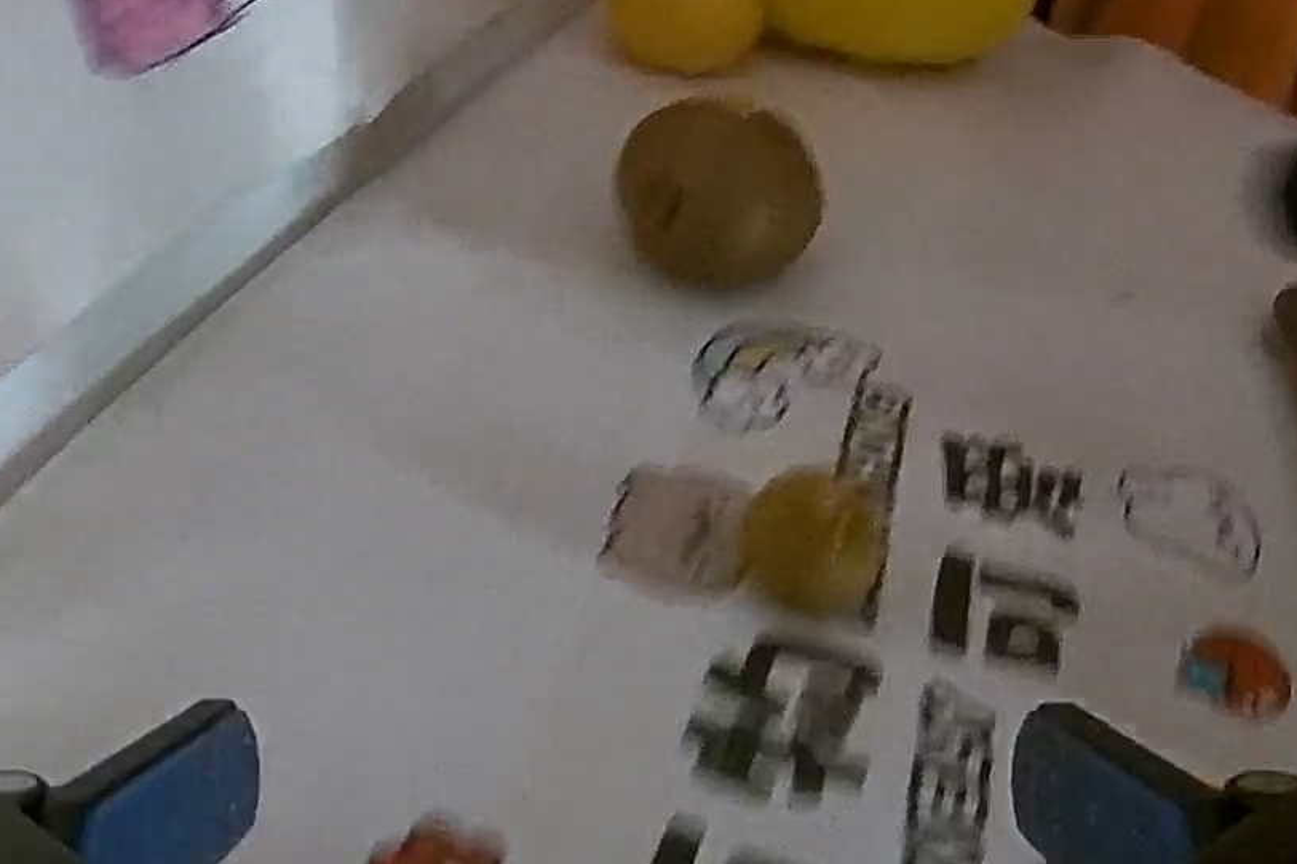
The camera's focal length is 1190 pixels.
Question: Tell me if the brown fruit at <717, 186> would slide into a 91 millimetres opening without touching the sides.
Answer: Yes

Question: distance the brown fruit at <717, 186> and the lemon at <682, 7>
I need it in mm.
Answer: 170 millimetres

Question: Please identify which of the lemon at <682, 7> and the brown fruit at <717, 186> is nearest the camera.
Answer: The brown fruit

